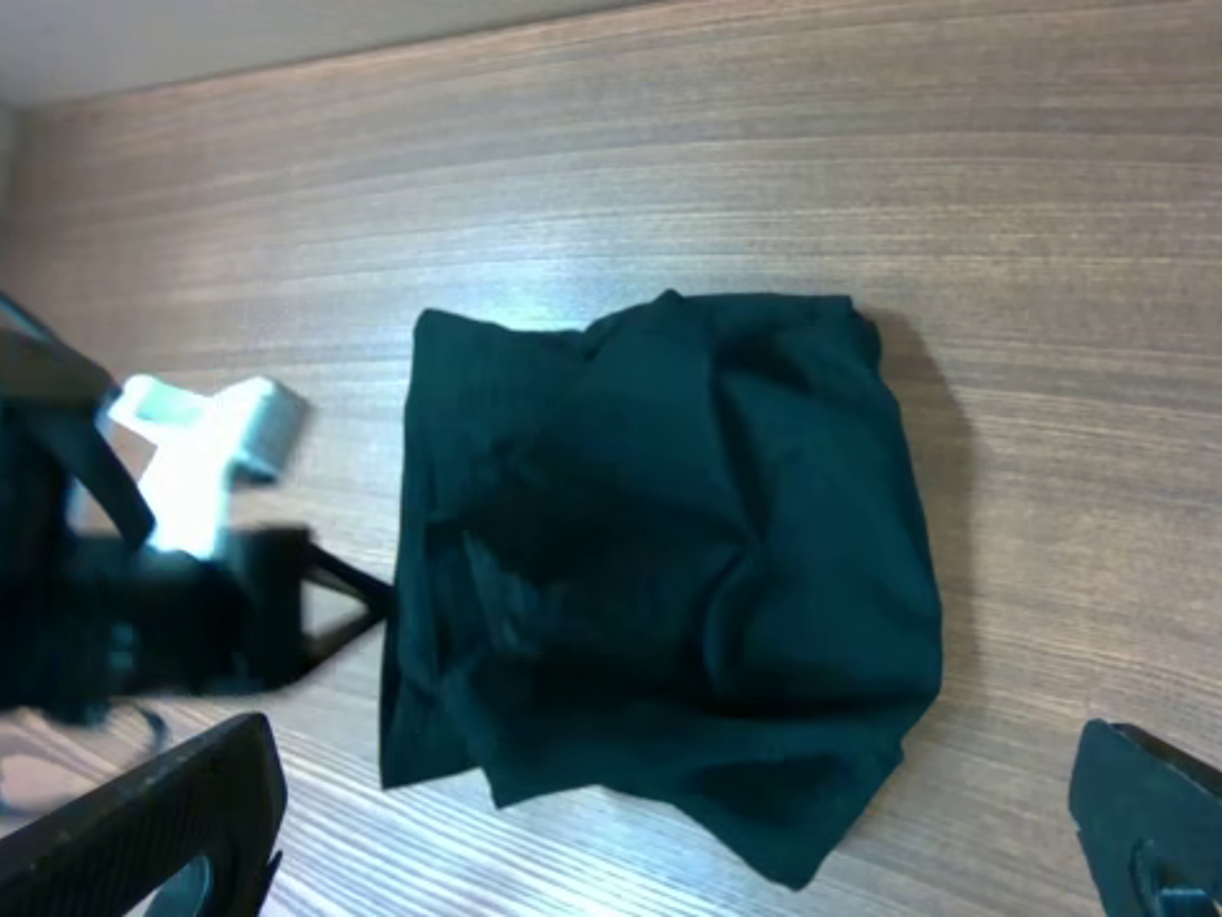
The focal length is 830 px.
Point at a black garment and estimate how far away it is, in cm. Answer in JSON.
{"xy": [665, 627], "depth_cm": 40.1}
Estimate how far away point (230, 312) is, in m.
0.653
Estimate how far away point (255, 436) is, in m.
0.332
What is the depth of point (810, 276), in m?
0.448
